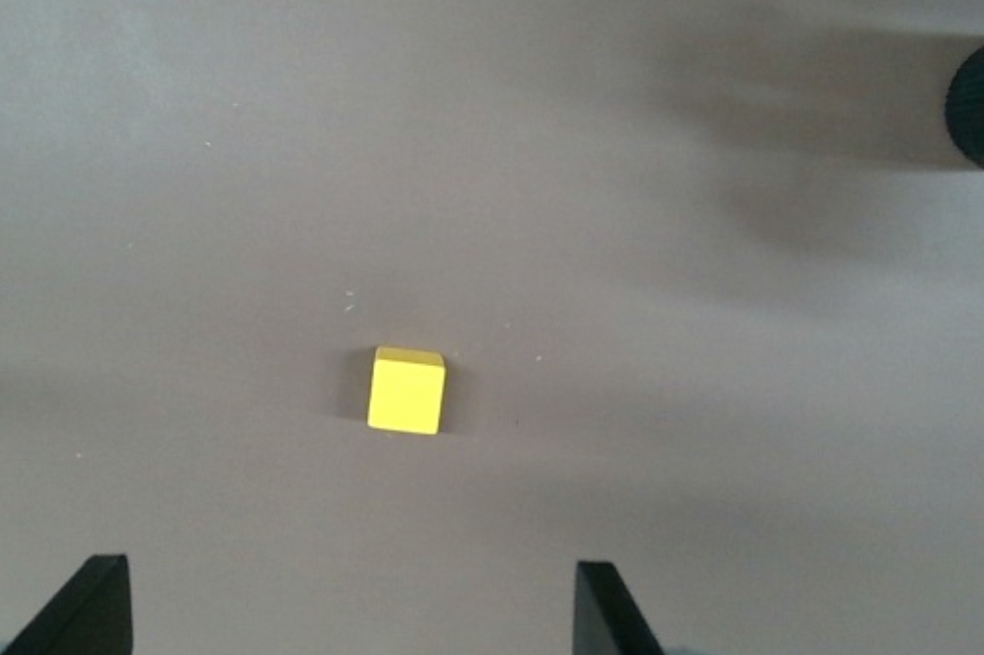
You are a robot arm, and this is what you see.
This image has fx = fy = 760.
> Relative to my fingertips, how far to the side is the block at (x=409, y=393)?
Right: 1.4 cm.
> After going 22 cm forward, am I still short of the block at (x=409, y=393)?
Yep.
